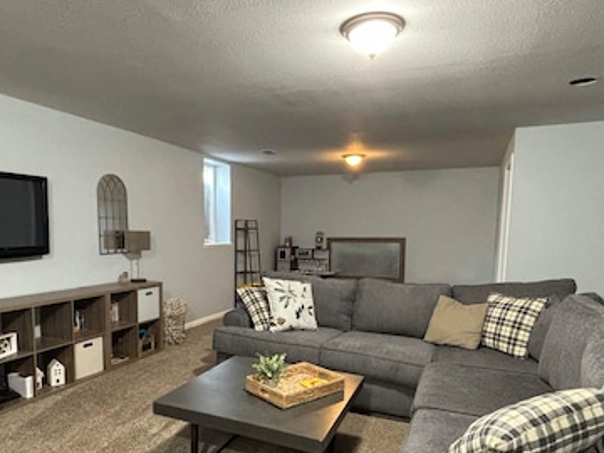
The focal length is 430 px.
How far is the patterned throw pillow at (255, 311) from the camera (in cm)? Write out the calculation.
Edges: (248, 285), (259, 331)
Physical span ≈ 39.9 cm
Span in the image = √((259 - 248)² + (331 - 285)²) = 47 px
Distance = focal length × physical span / span in the image = 430 × 39.9 / 47 = 365.0 cm
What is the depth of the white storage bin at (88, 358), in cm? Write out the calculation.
Edges: (89, 339), (88, 377)
Physical span ≈ 31.8 cm
Span in the image = √((89 - 88)² + (377 - 339)²) = 38 px
Distance = focal length × physical span / span in the image = 430 × 31.8 / 38 = 359.8 cm
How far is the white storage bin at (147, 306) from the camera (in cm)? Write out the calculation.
Edges: (148, 287), (149, 321)
Physical span ≈ 34.4 cm
Span in the image = √((149 - 148)² + (321 - 287)²) = 34 px
Distance = focal length × physical span / span in the image = 430 × 34.4 / 34 = 435.1 cm
